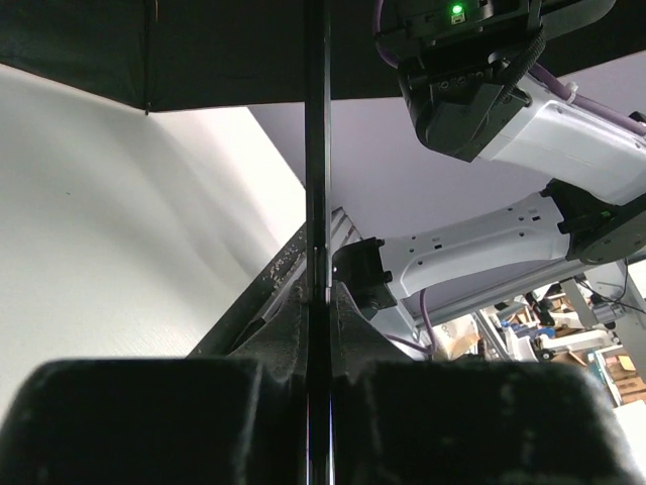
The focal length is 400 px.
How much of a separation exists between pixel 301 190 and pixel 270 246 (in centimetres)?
18.3

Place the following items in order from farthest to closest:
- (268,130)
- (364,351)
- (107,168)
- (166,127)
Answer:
(268,130) > (166,127) > (107,168) > (364,351)

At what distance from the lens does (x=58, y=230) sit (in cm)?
33.5

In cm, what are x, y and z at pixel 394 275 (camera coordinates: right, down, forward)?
(7.6, 3.3, 44.5)

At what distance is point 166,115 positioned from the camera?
0.510m

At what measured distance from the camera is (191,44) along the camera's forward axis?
370mm

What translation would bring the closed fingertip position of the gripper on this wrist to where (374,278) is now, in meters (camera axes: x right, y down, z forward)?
(0.057, 0.020, 0.301)

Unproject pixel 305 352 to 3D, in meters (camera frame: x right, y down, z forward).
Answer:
(-0.005, 0.023, 0.086)

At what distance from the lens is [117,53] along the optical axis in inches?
15.42

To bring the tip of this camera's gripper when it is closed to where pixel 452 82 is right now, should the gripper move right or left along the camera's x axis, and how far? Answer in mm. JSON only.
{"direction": "right", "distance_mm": 79}

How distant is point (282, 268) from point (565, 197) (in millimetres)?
364

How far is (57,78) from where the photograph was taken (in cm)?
39.6

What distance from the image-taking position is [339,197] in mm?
801

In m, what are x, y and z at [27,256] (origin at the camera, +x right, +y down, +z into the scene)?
(-0.236, 0.008, 0.308)

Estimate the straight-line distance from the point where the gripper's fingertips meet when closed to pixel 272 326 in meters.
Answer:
0.049

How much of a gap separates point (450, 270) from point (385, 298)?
0.266 feet

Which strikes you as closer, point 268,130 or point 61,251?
point 61,251

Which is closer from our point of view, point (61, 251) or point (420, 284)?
point (61, 251)

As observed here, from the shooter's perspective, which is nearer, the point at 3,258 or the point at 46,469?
the point at 46,469

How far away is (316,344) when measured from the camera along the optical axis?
0.313 feet

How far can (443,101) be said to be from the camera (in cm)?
24.3

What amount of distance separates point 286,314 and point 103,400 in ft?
0.260

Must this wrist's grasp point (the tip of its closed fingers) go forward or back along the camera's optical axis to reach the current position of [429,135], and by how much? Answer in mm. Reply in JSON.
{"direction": "forward", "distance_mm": 111}

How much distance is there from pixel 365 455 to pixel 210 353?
408mm

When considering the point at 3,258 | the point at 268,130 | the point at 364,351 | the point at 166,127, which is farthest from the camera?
the point at 268,130

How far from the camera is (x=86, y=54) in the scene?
38.6 centimetres

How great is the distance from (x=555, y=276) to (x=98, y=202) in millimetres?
709
